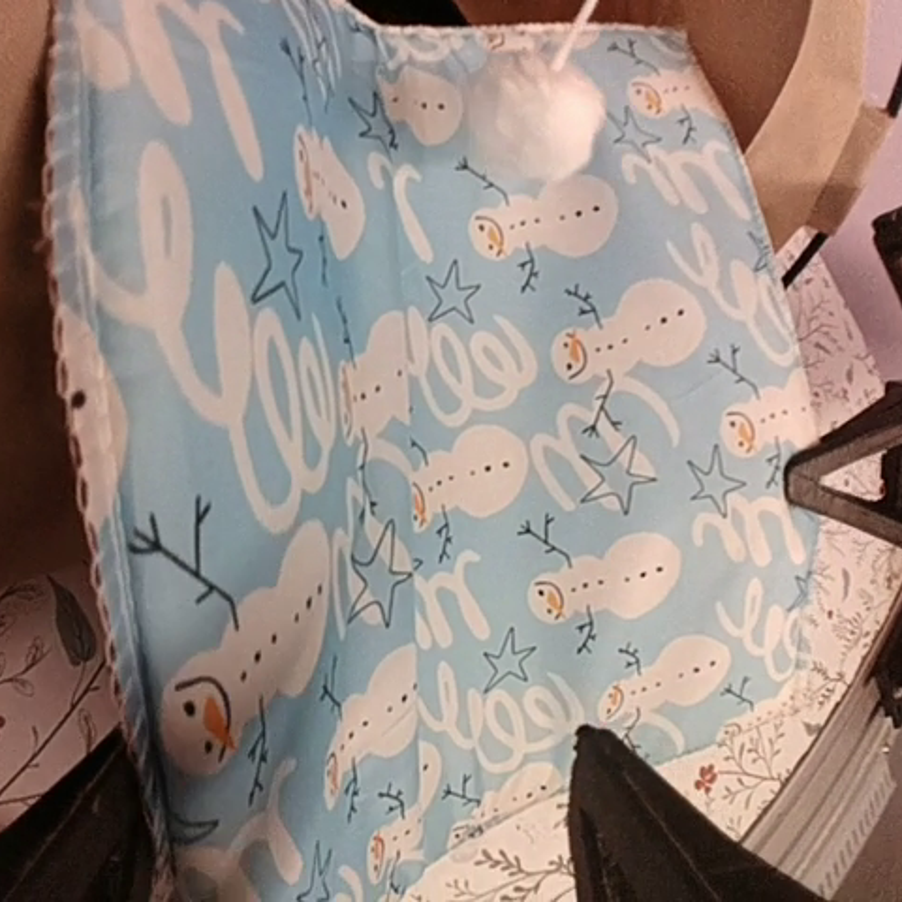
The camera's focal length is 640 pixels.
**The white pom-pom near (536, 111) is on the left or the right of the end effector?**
right

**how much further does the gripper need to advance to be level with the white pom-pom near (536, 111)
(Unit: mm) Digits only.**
189

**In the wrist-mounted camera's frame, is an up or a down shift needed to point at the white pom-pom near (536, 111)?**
up

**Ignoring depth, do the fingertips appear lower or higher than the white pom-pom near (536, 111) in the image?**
lower

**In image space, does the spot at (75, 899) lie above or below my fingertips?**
below

